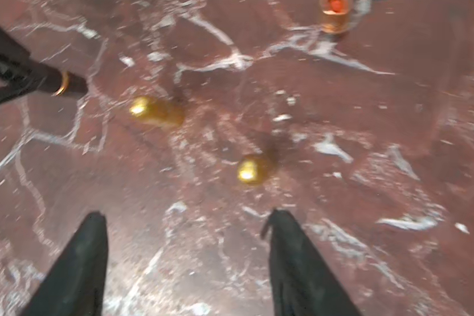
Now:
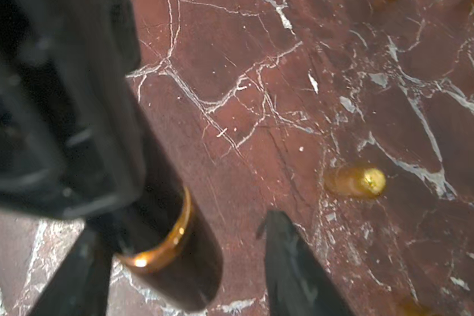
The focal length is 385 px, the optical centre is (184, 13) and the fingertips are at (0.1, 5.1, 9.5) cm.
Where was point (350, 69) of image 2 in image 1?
[145, 31]
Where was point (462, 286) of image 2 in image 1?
[284, 118]
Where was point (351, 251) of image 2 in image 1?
[206, 157]
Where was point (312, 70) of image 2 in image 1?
[122, 52]
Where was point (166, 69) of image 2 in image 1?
[29, 134]
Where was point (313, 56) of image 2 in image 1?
[118, 42]
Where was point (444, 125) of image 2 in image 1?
[221, 17]
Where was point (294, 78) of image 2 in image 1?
[113, 68]
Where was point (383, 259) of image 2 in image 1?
[228, 144]
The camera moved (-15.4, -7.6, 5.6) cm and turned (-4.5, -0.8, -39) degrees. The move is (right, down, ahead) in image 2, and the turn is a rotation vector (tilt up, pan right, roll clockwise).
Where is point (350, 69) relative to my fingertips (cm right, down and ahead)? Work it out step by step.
Match in image 1: (145, 31)
Lens distortion: small
With the camera's turn undone = (145, 31) rotated by (4.5, 0.8, 39) degrees = (157, -24)
Parallax in x = 157 - 350 = -193 px
Pixels from centre = 157 - 184 = -27 px
Depth = (focal length * move right - pixels from centre * move ahead) / parallax = (385 * (-15.4) - (-27) * 5.6) / (-193) = (-5929 - (-151.2)) / (-193) = -5777.8 / (-193) = 29.9 cm
Right of the camera ≈ 12.9 cm
Down from the camera ≈ 4.1 cm
From the fingertips = (right, down, depth) - fingertips = (12.9, 4.1, 29.9) - (0.1, 5.1, 9.5) = (12.8, -1.0, 20.4) cm
Would closing now pinch that exact spot? no
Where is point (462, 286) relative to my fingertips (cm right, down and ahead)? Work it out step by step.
Match in image 1: (284, 118)
Lens distortion: small
With the camera's turn undone = (284, 118) rotated by (4.5, 0.8, 39) degrees = (210, 129)
Parallax in x = 210 - 462 = -252 px
Pixels from centre = 210 - 184 = 26 px
Depth = (focal length * move right - pixels from centre * move ahead) / parallax = (385 * (-15.4) - 26 * 5.6) / (-252) = (-5929 - 145.6) / (-252) = -6074.6 / (-252) = 24.1 cm
Right of the camera ≈ 17.5 cm
Down from the camera ≈ 16.0 cm
From the fingertips = (right, down, depth) - fingertips = (17.5, 16.0, 24.1) - (0.1, 5.1, 9.5) = (17.4, 10.9, 14.6) cm
Would closing now pinch that exact spot? no
